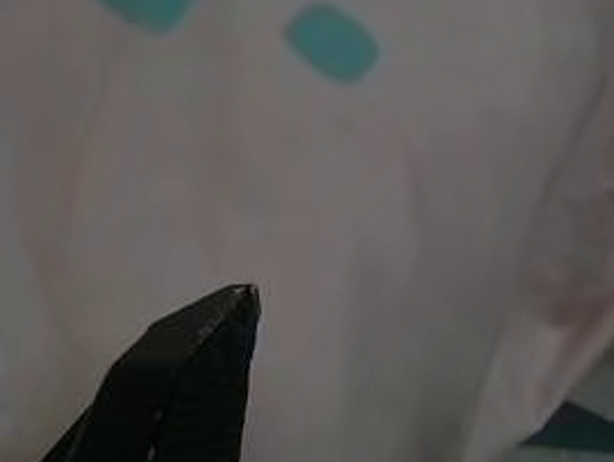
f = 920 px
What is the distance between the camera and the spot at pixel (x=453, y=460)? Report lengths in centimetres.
29.4 cm

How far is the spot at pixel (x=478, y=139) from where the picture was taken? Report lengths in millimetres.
258 mm

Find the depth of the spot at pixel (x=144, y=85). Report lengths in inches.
9.7 in

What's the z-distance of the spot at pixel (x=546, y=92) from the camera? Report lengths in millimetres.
268 mm

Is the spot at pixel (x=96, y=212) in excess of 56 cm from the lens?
no

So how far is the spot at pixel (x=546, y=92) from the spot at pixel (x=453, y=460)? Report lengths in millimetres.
119 mm

